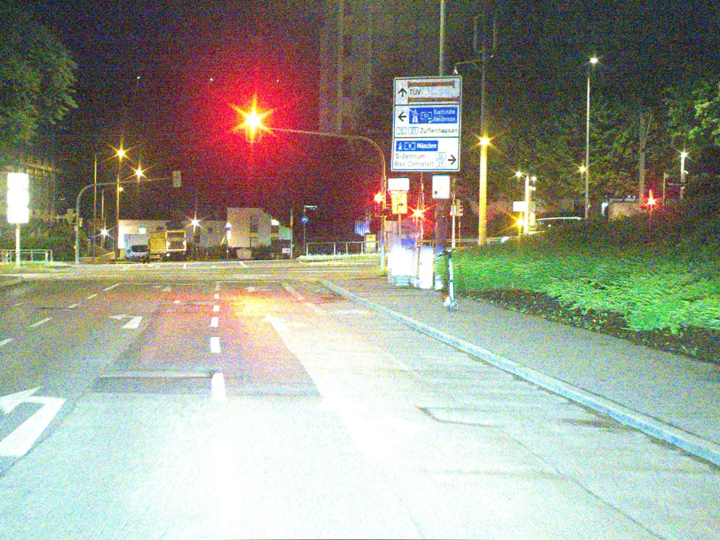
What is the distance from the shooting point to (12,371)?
16716 millimetres

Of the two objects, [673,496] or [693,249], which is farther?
[693,249]

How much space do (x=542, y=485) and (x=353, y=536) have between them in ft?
7.06

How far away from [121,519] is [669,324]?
50.2 feet

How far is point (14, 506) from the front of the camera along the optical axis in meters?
8.66

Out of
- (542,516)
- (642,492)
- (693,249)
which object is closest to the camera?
(542,516)

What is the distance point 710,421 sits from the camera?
42.7ft

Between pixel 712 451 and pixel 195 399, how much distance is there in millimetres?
4863

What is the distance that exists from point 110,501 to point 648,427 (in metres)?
5.92

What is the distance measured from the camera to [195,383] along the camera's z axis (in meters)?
15.6

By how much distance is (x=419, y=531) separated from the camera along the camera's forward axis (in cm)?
800

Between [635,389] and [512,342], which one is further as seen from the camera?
[512,342]

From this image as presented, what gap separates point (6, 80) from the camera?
38.2 m

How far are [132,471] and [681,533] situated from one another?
3499 mm

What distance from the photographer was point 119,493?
29.6 ft

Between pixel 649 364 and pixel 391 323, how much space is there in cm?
932

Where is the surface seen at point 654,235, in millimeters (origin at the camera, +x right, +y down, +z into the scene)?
(6464, -751, 33844)

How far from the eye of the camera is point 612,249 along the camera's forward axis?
3195 centimetres

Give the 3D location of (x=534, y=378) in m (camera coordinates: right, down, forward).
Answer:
(2.01, 1.24, 17.79)

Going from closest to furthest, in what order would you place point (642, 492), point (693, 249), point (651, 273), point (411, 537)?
point (411, 537) < point (642, 492) < point (651, 273) < point (693, 249)

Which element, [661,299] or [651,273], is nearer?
[661,299]

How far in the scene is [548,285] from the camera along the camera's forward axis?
32923 millimetres

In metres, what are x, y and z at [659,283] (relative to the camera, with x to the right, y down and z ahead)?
(4.66, 0.21, 24.04)
